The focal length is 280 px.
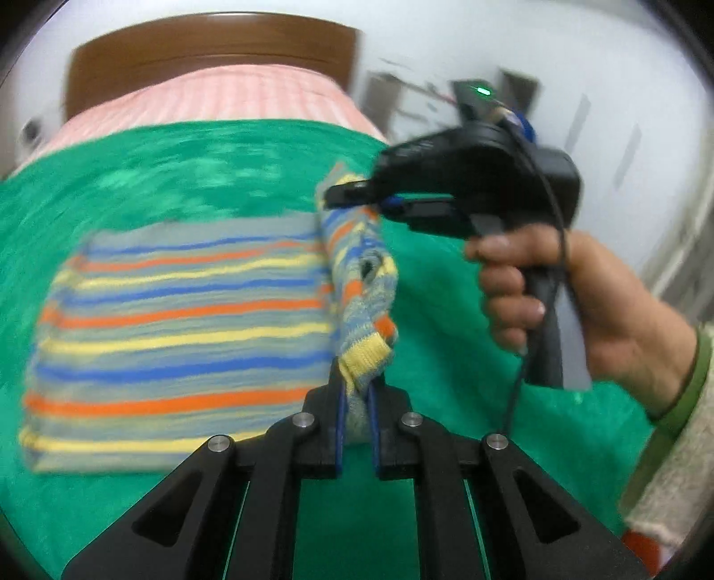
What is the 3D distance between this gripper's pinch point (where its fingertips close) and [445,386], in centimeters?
10.4

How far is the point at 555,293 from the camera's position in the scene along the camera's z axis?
12.0cm

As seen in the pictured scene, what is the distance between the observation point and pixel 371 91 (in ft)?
4.836

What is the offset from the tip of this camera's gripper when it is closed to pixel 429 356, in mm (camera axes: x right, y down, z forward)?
(62, 15, 86)

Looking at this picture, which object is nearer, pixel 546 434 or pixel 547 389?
pixel 546 434

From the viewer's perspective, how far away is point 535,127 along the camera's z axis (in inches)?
60.34

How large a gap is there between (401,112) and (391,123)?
0.308 feet

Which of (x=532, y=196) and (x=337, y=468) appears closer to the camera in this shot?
(x=337, y=468)

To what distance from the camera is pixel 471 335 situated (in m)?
0.245

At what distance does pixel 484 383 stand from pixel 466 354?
0.031 meters

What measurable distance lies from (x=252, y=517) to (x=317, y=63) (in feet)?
6.081

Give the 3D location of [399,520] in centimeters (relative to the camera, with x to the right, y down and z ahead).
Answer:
(2.6, 12.8, 11.7)

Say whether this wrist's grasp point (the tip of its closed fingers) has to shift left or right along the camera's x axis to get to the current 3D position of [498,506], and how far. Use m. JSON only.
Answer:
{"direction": "right", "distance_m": 0.036}

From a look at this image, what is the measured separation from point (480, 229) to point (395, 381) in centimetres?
11.9

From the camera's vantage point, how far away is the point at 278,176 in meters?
0.406

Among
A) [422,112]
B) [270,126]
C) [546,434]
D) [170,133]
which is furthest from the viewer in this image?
[422,112]

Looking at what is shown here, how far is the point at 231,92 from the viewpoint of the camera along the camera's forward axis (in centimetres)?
88.7

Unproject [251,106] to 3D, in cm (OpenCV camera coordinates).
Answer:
(-43.7, -80.3, 90.9)

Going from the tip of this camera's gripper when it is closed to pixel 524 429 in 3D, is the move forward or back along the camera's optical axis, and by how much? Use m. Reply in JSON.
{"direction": "forward", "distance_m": 0.052}

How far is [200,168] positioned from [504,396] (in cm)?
53.1

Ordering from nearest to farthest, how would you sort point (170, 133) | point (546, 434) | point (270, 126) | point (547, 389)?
point (546, 434)
point (547, 389)
point (170, 133)
point (270, 126)

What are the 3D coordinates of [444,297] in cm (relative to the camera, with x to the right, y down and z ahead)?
(9.3, 0.2, 27.7)

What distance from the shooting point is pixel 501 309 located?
5.48 inches

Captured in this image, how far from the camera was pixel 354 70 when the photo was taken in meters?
1.412

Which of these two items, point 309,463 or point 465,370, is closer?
point 309,463

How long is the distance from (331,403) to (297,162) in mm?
486

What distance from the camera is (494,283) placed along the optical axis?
5.54 inches
